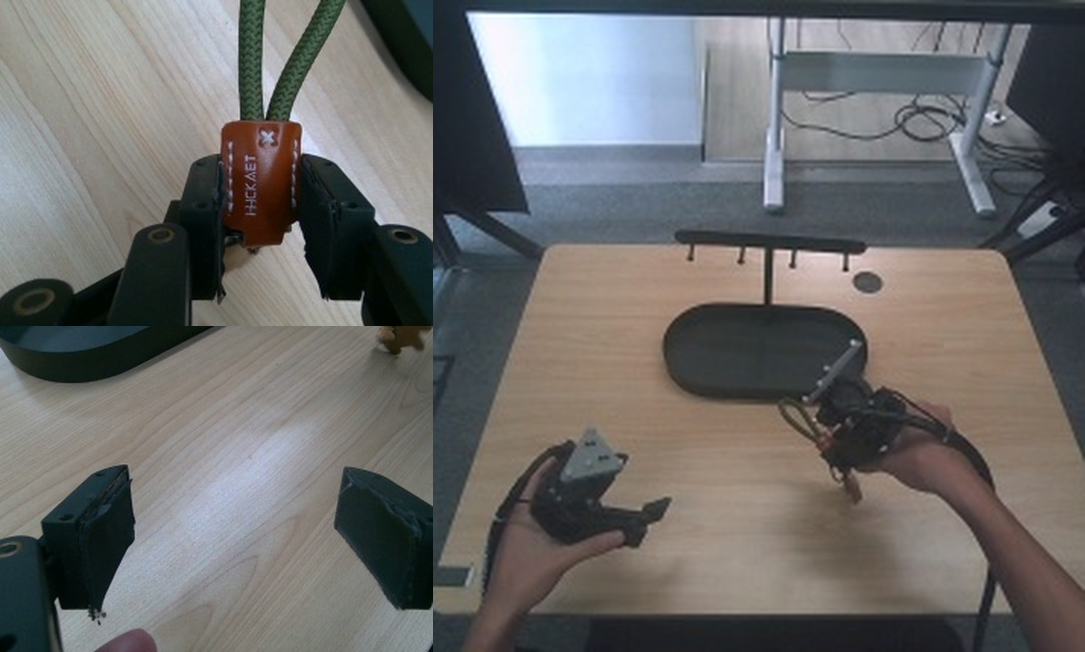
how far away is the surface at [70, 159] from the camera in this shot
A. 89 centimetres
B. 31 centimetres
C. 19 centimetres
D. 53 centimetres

C

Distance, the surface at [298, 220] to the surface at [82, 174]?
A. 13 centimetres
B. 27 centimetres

A

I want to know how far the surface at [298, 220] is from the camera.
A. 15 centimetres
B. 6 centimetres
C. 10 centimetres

C

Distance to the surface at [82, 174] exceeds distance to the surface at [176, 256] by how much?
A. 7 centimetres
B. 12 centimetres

B

